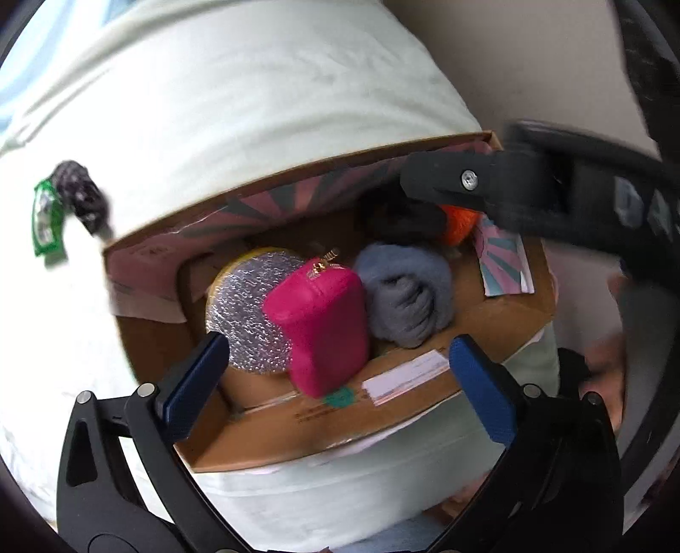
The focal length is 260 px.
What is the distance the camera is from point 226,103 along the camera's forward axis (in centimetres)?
21.8

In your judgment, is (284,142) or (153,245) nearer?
(153,245)

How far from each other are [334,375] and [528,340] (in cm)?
14.0

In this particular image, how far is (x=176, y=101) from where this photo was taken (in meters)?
0.211

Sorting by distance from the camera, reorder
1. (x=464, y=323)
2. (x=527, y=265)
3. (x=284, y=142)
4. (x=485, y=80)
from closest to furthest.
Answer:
(x=527, y=265) < (x=464, y=323) < (x=284, y=142) < (x=485, y=80)

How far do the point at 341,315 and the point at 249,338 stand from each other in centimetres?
6.4

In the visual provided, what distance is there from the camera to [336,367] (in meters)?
0.165

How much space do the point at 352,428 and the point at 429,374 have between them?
6.1cm

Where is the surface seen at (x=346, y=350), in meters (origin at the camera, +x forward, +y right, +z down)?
(0.164, 0.005, 0.054)

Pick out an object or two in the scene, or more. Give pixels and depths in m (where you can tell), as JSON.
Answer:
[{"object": "open cardboard box", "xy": [408, 408], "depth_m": 0.134}, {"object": "silver sponge", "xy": [246, 314], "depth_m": 0.157}, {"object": "pink pouch", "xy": [321, 325], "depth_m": 0.140}, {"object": "green packet", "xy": [44, 223]}, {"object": "dark patterned cloth", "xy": [80, 195]}, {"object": "orange yarn ball", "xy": [459, 223], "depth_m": 0.174}]

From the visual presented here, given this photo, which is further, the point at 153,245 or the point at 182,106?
the point at 182,106

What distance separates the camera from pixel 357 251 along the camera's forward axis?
20.7cm

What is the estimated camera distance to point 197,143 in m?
0.210

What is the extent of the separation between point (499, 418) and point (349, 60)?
352 mm

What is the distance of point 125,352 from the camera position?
0.394 ft

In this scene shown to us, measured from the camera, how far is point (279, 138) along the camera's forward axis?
22.0 centimetres

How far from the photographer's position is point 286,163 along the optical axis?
0.219m

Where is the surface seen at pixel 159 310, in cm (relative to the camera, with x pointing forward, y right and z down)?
(16.8, -14.1, 3.3)
